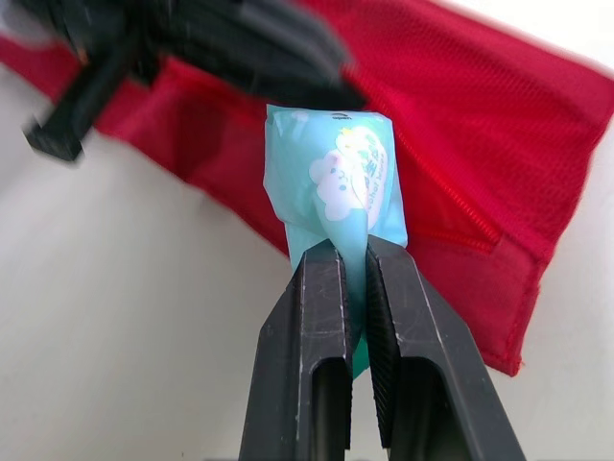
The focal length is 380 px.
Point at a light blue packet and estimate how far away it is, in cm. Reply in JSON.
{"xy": [331, 175], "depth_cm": 9.2}
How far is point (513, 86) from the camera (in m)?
0.17
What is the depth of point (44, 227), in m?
0.17
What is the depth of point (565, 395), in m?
0.14
